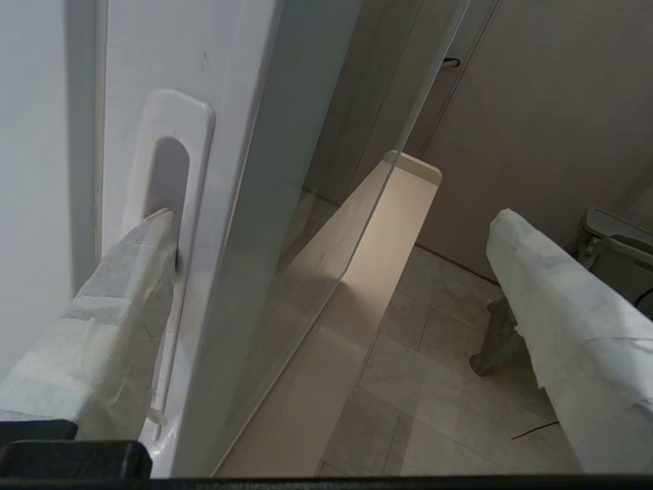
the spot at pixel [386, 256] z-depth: 66 centimeters
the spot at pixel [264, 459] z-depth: 35 centimeters
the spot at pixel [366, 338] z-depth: 51 centimeters
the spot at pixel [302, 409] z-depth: 40 centimeters
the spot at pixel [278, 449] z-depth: 36 centimeters
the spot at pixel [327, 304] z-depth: 53 centimeters
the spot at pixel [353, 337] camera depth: 50 centimeters
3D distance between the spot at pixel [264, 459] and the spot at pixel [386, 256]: 37 centimeters
